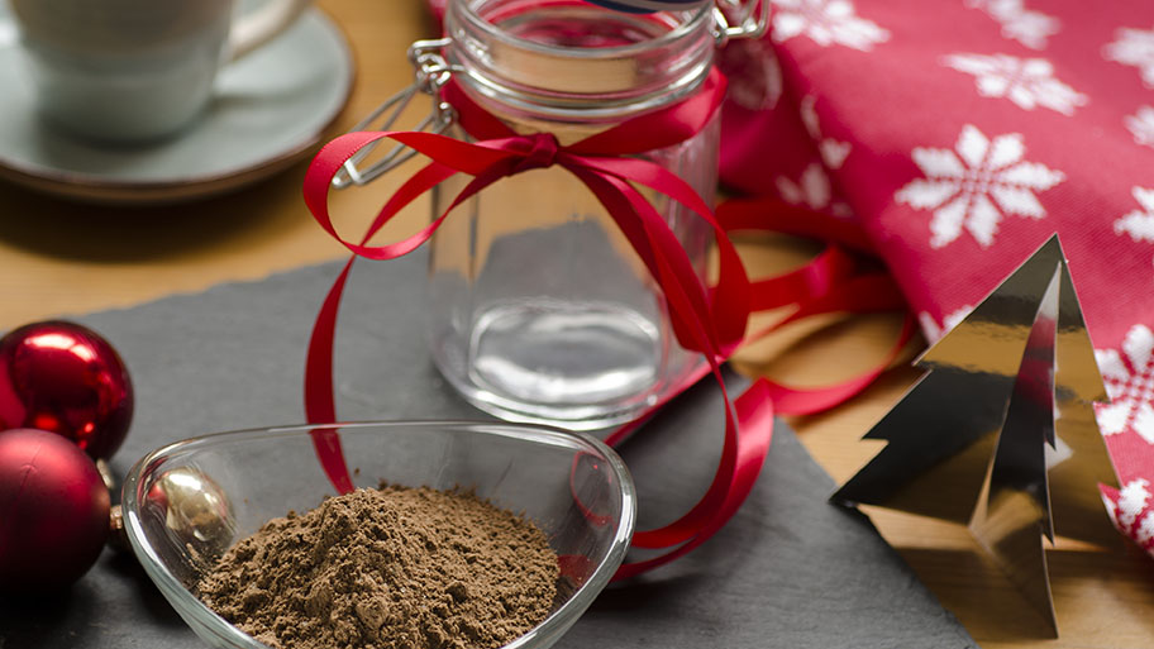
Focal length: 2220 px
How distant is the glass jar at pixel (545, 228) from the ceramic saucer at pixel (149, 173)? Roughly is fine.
I'd say 14 centimeters.
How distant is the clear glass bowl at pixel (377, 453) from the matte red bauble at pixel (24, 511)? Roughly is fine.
I'd say 10 centimeters.
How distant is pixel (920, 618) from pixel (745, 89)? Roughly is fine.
I'd say 23 centimeters.
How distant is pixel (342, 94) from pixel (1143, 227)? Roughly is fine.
I'd say 28 centimeters.
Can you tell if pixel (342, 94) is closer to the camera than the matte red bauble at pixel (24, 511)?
nope
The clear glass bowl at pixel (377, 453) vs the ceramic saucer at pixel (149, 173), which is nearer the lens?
I'd say the clear glass bowl.
